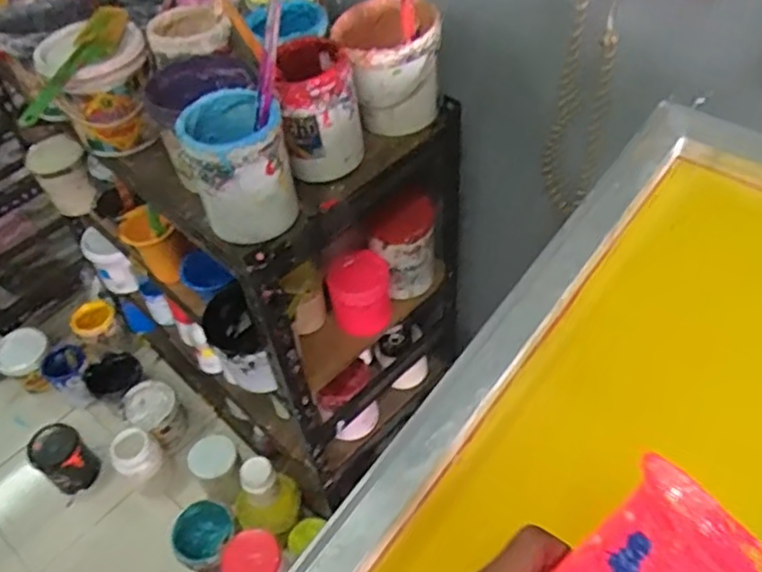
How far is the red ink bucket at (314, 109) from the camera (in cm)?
75.5
